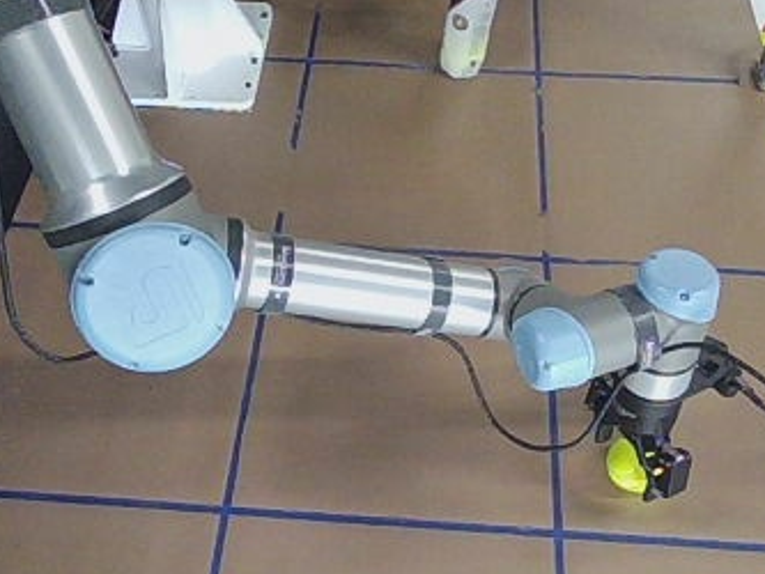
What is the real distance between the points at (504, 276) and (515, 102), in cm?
62.2
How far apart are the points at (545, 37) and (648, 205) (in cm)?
40.5
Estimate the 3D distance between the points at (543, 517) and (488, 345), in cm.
24.4
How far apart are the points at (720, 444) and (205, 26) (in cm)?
99.1
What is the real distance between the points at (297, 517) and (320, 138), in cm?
62.3
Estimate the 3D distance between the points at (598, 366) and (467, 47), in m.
0.77
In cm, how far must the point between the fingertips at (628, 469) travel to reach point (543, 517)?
11.7
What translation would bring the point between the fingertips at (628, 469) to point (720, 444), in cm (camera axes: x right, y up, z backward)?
13.4, 1.8, -6.0
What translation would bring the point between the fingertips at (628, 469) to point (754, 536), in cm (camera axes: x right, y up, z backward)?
14.8, -7.7, 0.7
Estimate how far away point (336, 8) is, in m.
1.57
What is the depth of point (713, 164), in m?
1.35
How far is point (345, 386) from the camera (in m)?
1.12
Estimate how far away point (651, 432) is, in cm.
90.8
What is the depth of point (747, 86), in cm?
144.3
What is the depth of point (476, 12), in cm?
132.6
